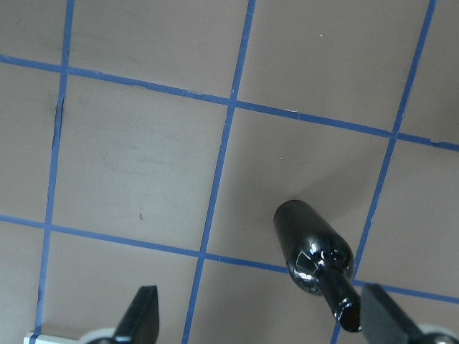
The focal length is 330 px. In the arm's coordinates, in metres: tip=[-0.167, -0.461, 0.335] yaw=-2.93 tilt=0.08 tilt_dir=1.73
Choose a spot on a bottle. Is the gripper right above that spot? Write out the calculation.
Bottle: pixel (319, 257)
Where the gripper would land: (240, 170)
Gap right in the image ≈ 0.076 m
Gap up in the image ≈ -0.061 m
Image right, in the arm's axes = (cos(yaw), sin(yaw)) = (cos(-2.93), sin(-2.93)) = (-0.978, -0.210)
Image up, in the arm's axes = (-sin(yaw), cos(yaw)) = (0.210, -0.978)
Move = gap right × image right + gap up × image up = 0.076 × (-0.978, -0.210) + (-0.061) × (0.210, -0.978) = (-0.087, 0.044) m
Target = tip + move = (-0.167, -0.461) + (-0.087, 0.044) = (-0.254, -0.417) m
Length of the move = √((-0.087)² + 0.044²) = 0.097 m
Lined up (within 0.02 m)? 0.097 ≥ 0.02, so no
